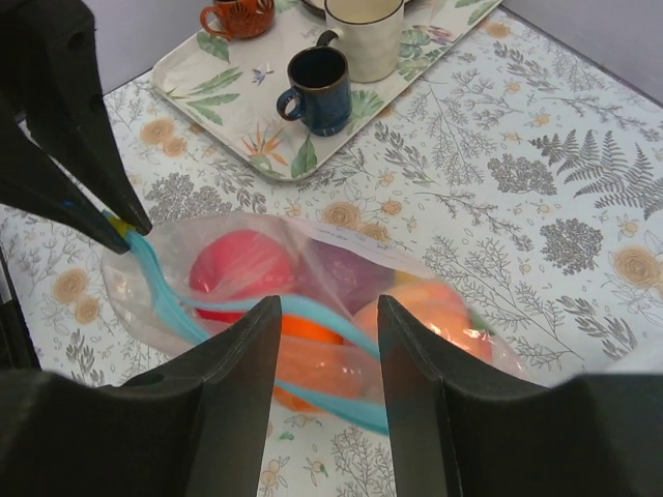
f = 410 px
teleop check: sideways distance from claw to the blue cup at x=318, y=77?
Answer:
15 mm left
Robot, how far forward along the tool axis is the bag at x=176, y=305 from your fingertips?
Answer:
25 mm
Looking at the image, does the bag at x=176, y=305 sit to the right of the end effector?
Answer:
no
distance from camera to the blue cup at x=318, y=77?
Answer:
451 mm
